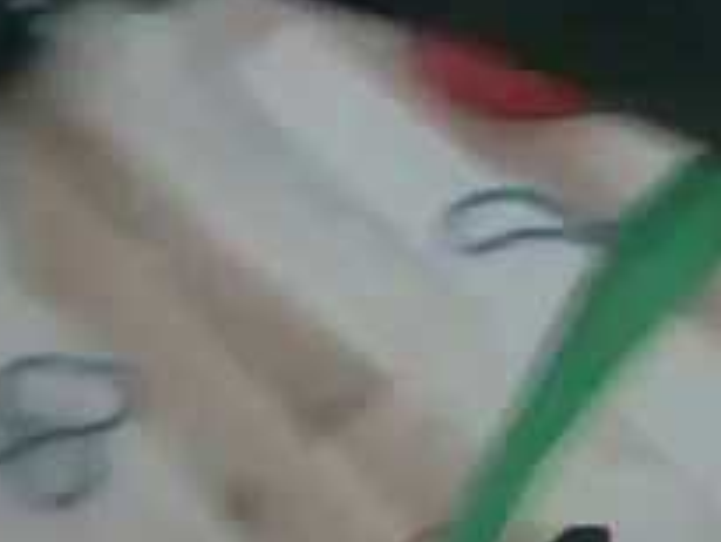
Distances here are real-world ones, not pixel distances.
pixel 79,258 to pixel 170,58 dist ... 113 millimetres
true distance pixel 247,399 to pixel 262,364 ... 16 millimetres
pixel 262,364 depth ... 487 millimetres
